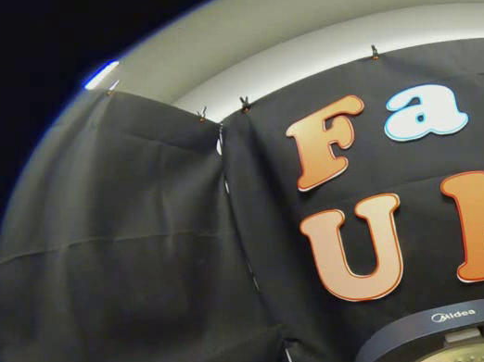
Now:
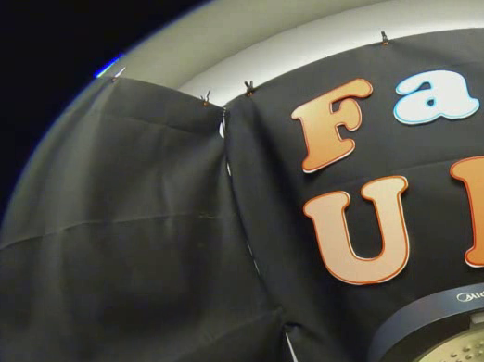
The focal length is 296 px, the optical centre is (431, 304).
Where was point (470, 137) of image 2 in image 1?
[460, 152]
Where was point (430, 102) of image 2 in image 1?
[420, 118]
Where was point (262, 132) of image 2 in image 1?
[259, 150]
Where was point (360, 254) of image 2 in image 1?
[355, 271]
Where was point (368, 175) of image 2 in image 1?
[361, 193]
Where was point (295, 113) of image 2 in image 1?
[289, 130]
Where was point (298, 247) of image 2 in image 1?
[295, 264]
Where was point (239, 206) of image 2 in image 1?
[238, 224]
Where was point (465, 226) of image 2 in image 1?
[457, 242]
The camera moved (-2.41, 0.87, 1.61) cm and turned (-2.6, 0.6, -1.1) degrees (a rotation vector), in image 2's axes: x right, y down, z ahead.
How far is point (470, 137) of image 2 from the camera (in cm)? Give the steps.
Match in image 1: (460, 152)
Lens distortion: too large to triangulate
Depth by eye ≈ 66.4 cm
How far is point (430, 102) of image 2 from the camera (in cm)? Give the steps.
Match in image 1: (420, 118)
Lens distortion: too large to triangulate
Depth by eye ≈ 66.1 cm
